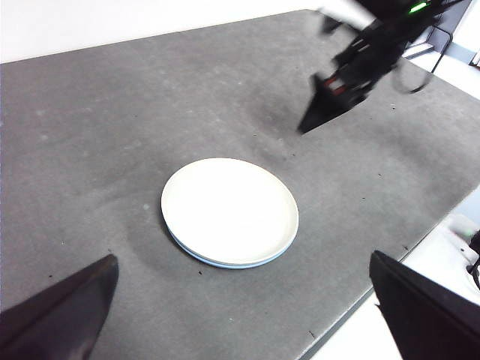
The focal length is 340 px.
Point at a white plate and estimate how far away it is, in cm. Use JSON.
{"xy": [229, 211], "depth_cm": 51.7}
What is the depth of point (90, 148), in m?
0.576
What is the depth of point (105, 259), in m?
0.118
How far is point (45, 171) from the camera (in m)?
0.528
